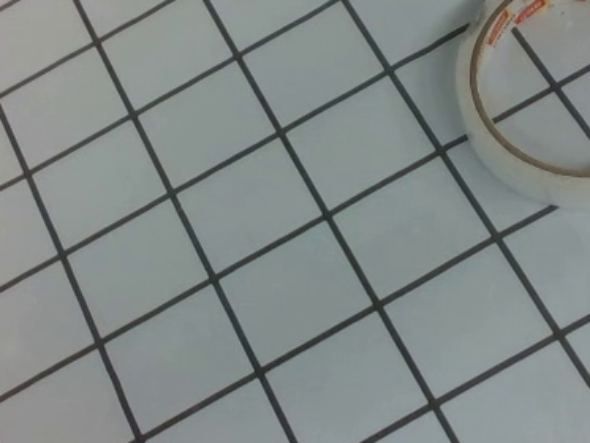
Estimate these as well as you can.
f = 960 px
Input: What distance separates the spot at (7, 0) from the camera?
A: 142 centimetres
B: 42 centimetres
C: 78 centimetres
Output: B: 42 centimetres
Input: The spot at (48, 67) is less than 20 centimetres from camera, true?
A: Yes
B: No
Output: B: No
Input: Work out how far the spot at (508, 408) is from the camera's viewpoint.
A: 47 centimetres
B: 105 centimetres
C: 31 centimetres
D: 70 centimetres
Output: C: 31 centimetres
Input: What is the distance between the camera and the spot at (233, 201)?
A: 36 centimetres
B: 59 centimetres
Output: A: 36 centimetres
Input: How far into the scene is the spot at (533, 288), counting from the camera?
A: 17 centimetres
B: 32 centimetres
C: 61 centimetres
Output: B: 32 centimetres
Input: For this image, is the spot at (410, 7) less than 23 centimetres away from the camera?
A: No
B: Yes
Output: A: No
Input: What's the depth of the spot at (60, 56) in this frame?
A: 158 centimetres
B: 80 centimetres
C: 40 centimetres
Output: C: 40 centimetres
